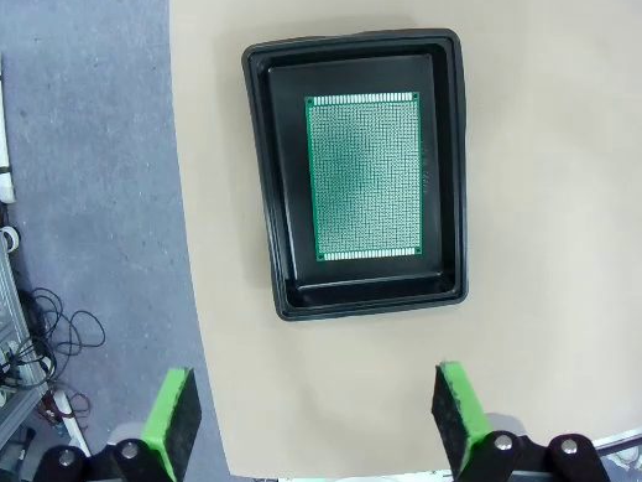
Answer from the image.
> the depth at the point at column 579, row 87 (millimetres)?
About 290 mm
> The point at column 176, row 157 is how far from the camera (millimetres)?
About 1176 mm
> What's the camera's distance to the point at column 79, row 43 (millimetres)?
About 1067 mm
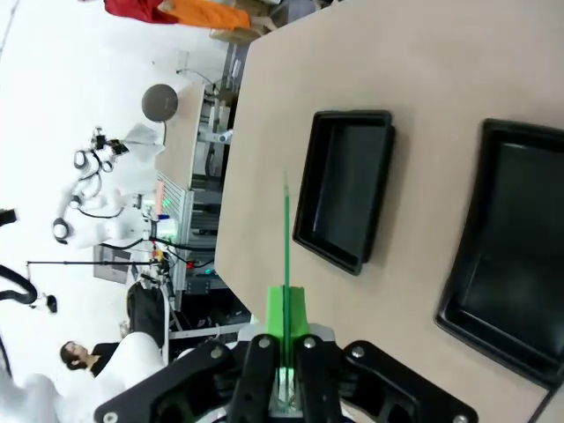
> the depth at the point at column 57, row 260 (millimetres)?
About 2673 mm
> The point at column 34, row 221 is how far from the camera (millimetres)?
About 2460 mm
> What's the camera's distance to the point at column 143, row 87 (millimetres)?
About 2725 mm
